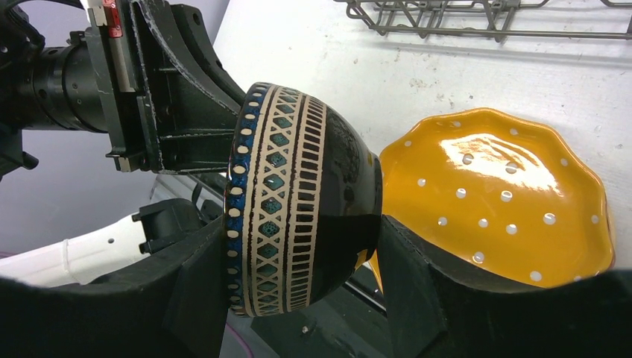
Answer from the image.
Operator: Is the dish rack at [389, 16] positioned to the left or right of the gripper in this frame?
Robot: right
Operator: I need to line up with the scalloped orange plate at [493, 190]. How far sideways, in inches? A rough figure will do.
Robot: 6 inches to the right
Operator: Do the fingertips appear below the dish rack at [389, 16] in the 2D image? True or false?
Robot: true
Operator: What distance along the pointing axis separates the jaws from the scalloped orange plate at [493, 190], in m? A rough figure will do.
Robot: about 0.09 meters
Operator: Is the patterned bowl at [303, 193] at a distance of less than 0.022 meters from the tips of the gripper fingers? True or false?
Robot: false
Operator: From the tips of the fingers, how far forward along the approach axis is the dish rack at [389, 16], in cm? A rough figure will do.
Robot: about 35 centimeters
